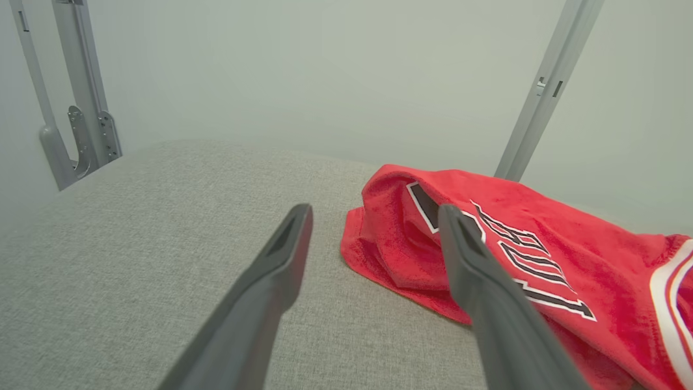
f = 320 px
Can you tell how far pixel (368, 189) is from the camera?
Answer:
about 259 mm
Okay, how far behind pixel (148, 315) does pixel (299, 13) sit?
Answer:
about 422 mm
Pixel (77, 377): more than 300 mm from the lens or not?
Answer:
nope
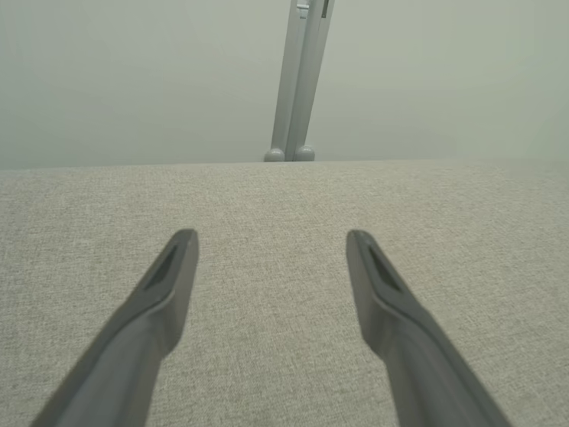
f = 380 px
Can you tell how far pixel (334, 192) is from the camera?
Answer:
about 343 mm
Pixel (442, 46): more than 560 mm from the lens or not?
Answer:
yep
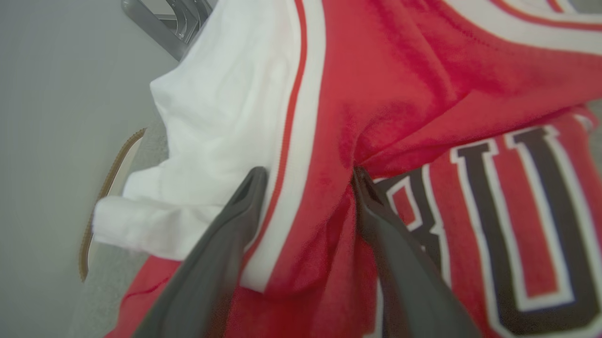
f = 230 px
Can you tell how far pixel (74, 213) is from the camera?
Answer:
about 382 mm
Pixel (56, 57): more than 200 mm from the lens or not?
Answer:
yep
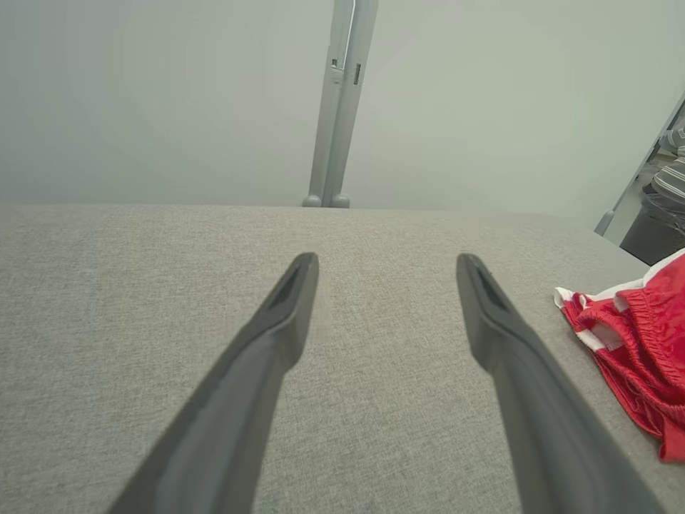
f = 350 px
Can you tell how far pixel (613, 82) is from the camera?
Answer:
about 790 mm
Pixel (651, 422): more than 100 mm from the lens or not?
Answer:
yep
